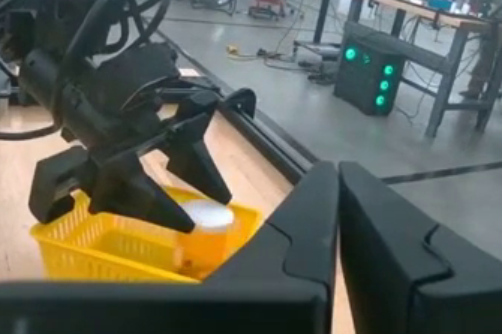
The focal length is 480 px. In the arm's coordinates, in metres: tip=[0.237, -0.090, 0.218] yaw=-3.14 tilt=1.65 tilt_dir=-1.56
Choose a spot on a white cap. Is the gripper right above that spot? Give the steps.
White cap: pixel (212, 214)
Going straight down, the gripper lands: below the image
Offset right in the image ≈ -0.042 m
Offset up in the image ≈ 0.252 m
Image right, in the arm's axes = (cos(yaw), sin(yaw)) = (cos(-3.14), sin(-3.14)) = (-1.000, -0.002)
Image up, in the arm's axes = (-sin(yaw), cos(yaw)) = (0.002, -1.000)
Move = offset right * image right + offset up * image up = -0.042 * (-1.000, -0.002) + 0.252 * (0.002, -1.000) = (0.043, -0.252) m
Goal = tip + move = (0.237, -0.090) + (0.043, -0.252) = (0.280, -0.342) m
Distance to move = sqrt(0.043^2 + (-0.252)^2) = 0.256 m
Lined up (within 0.02 m)? 0.256 >= 0.02, so no
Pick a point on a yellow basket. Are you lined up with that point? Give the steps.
Yellow basket: pixel (125, 243)
Going straight down, the gripper lands: below the image
Offset right in the image ≈ -0.118 m
Offset up in the image ≈ 0.284 m
Image right, in the arm's axes = (cos(yaw), sin(yaw)) = (cos(-3.14), sin(-3.14)) = (-1.000, -0.002)
Image up, in the arm's axes = (-sin(yaw), cos(yaw)) = (0.002, -1.000)
Move = offset right * image right + offset up * image up = -0.118 * (-1.000, -0.002) + 0.284 * (0.002, -1.000) = (0.119, -0.284) m
Goal = tip + move = (0.237, -0.090) + (0.119, -0.284) = (0.356, -0.374) m
Distance to move = sqrt(0.119^2 + (-0.284)^2) = 0.308 m
Lined up (within 0.02 m)? 0.308 >= 0.02, so no
